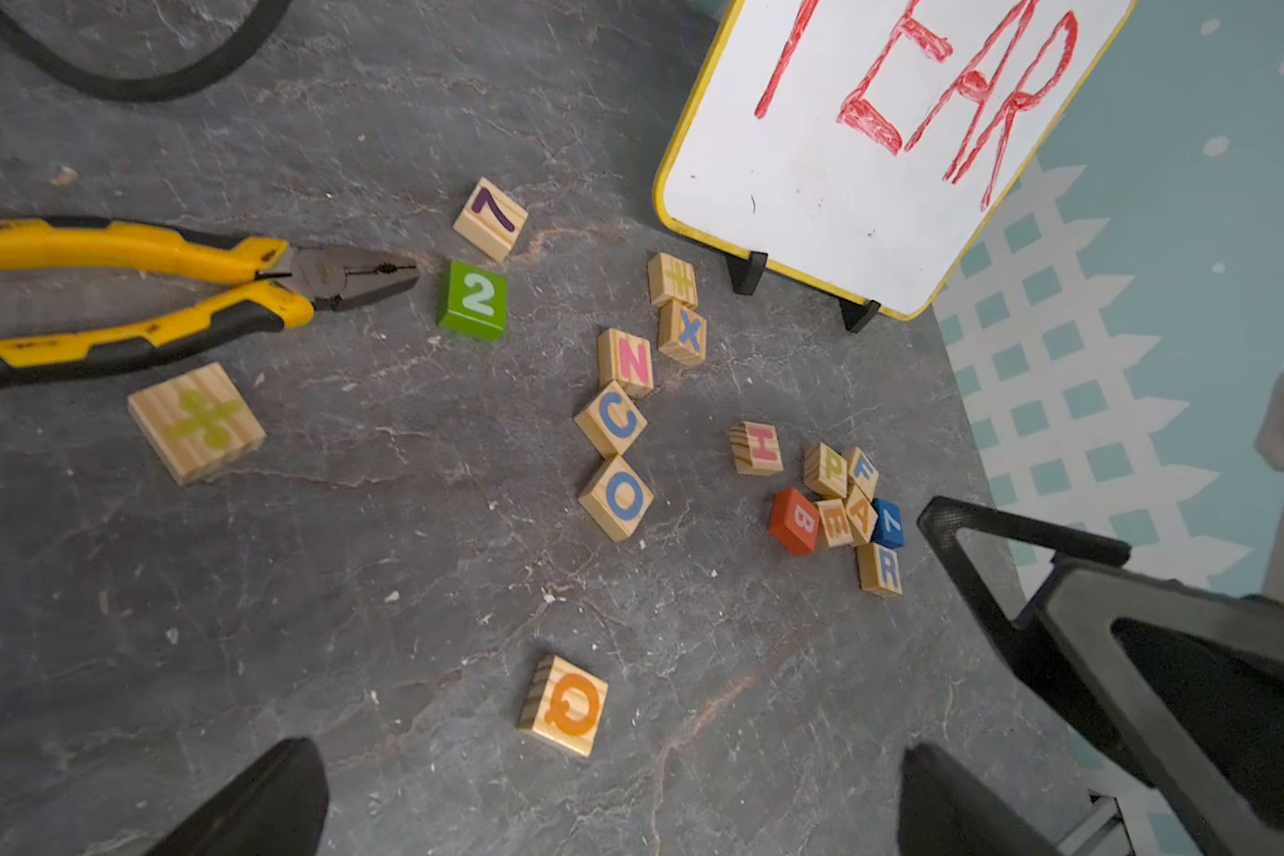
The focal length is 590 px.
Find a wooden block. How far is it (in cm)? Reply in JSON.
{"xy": [199, 425], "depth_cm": 20.3}
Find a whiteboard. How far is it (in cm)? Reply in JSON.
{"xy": [905, 54], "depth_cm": 36.9}
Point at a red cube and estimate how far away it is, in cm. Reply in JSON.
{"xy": [793, 525], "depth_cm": 37.4}
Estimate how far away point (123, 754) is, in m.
0.18
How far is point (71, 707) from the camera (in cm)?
17.5
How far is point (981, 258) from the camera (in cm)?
68.9
